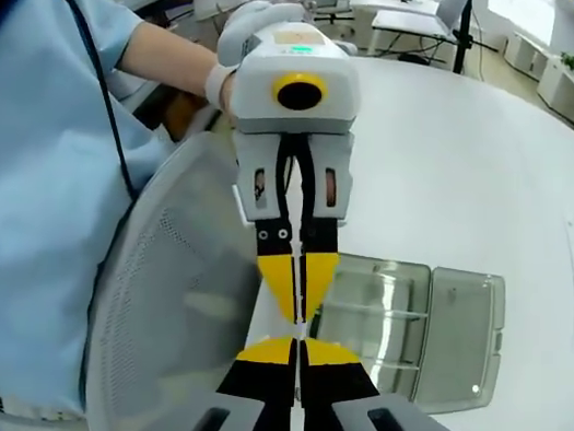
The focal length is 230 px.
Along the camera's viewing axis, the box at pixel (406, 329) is 8.5 inches out.
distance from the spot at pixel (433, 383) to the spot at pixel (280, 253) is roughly 8.5 inches
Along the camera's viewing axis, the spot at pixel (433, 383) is 6.2 inches out.
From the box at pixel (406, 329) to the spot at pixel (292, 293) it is 6.9 inches.
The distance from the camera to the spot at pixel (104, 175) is 6.4 inches.
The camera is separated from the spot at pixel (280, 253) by 5.4 inches.
